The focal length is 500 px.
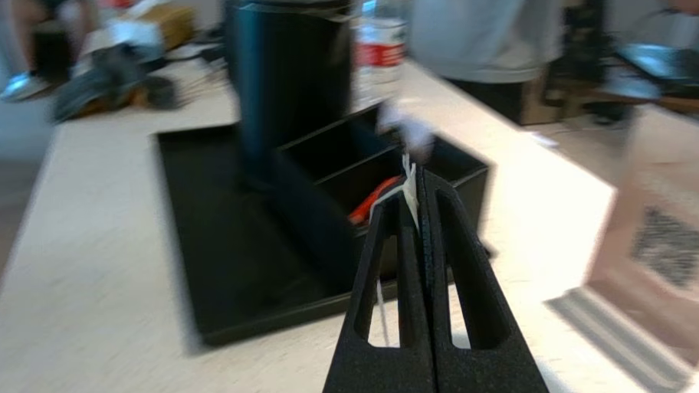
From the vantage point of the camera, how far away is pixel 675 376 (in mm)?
315

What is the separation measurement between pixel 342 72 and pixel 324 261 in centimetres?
19.2

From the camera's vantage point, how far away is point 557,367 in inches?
12.90

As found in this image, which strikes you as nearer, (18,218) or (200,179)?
(200,179)

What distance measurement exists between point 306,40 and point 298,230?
17.2 cm

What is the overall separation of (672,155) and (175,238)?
1.282 ft

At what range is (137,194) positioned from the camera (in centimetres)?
51.7

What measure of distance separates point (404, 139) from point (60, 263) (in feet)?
1.012

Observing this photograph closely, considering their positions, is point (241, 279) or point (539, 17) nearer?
point (241, 279)

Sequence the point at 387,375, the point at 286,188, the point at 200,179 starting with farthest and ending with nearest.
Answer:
the point at 200,179, the point at 286,188, the point at 387,375

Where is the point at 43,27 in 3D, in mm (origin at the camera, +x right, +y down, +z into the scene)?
(-2353, -1303, 3960)

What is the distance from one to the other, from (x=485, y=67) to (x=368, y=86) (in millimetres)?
383

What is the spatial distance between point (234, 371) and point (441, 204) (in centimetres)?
25.9

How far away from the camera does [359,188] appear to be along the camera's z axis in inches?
16.89

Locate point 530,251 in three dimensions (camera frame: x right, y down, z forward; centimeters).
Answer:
(16.4, 5.0, 43.8)

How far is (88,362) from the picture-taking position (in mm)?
327

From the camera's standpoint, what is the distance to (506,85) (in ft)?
3.414

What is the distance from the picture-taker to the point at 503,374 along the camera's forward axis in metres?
0.072

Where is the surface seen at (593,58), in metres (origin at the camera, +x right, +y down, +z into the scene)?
(0.550, -0.311, 1.090)

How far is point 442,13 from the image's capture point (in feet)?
3.350

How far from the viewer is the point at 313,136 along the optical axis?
0.484 m

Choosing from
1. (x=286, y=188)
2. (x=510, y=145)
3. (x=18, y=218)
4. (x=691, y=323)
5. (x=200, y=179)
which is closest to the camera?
(x=691, y=323)

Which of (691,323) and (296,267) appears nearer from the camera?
(691,323)
